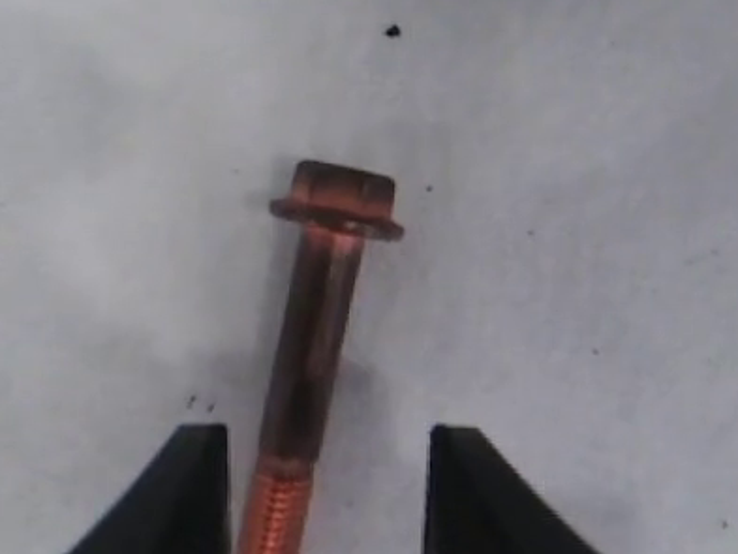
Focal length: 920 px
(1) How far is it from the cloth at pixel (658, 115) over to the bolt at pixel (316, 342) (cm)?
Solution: Looks like 6.4 cm.
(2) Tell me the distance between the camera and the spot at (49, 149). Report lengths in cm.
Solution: It's 14.6 cm away.
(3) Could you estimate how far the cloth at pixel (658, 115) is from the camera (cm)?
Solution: Looks like 14.8 cm.
